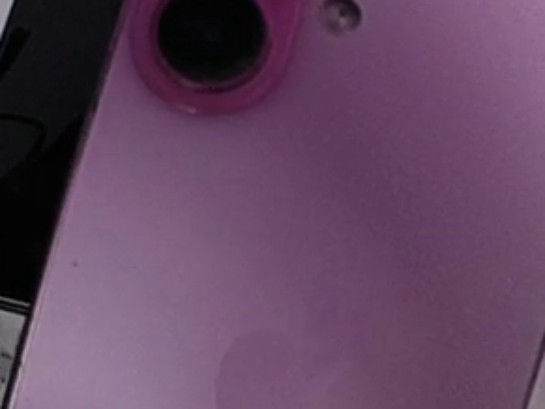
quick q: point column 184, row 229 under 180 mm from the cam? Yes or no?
yes
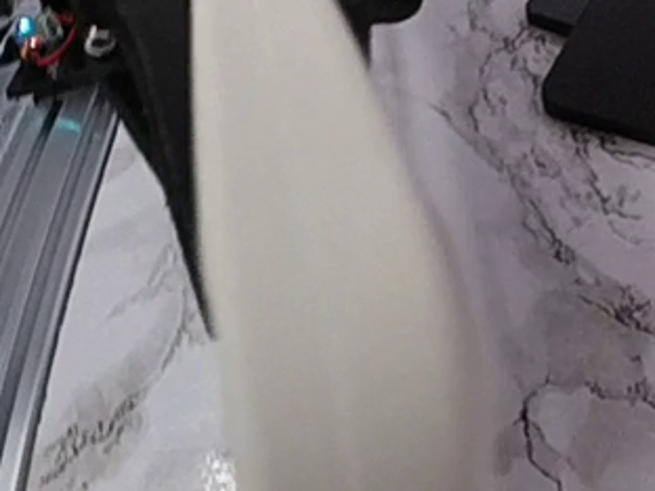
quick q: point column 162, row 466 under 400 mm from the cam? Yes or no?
yes
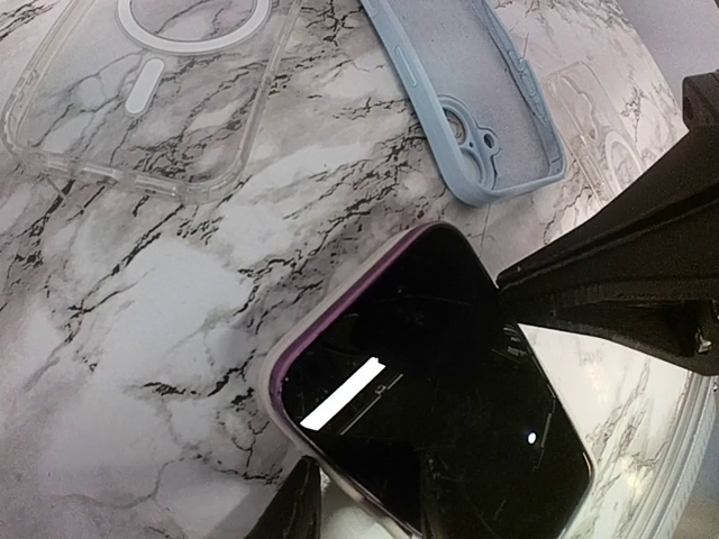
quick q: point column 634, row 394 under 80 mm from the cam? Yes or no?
no
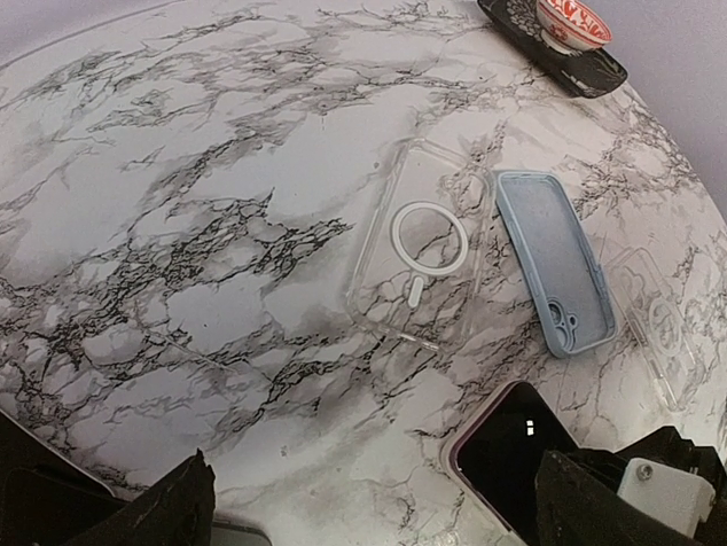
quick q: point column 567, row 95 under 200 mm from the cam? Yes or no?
no
